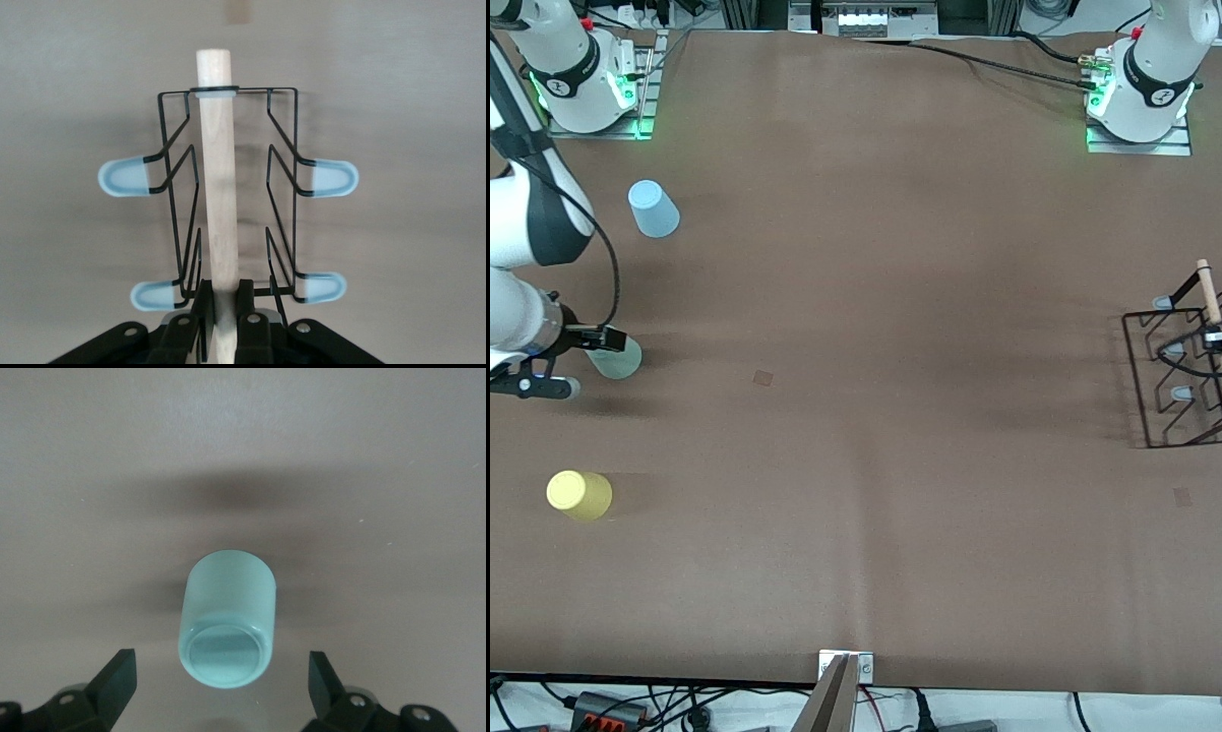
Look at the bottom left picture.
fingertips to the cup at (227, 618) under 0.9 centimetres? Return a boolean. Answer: False
